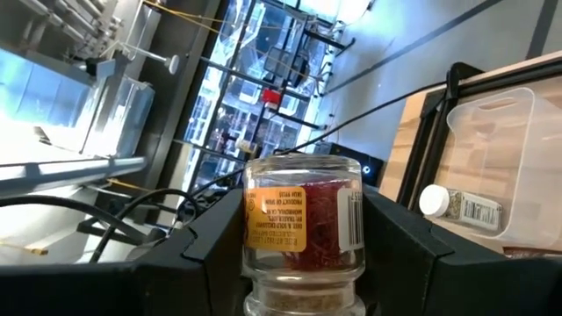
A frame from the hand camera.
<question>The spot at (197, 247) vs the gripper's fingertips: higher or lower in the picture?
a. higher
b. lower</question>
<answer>b.</answer>
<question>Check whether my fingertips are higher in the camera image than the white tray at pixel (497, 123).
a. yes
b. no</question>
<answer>b.</answer>
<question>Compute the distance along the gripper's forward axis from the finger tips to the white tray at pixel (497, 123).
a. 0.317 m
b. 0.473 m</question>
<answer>a.</answer>
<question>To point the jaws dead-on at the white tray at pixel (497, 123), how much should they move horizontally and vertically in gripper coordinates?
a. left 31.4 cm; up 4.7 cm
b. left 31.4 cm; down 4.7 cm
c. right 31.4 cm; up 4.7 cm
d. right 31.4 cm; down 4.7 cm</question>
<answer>d.</answer>
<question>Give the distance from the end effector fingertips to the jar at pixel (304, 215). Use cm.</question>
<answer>2.7 cm</answer>
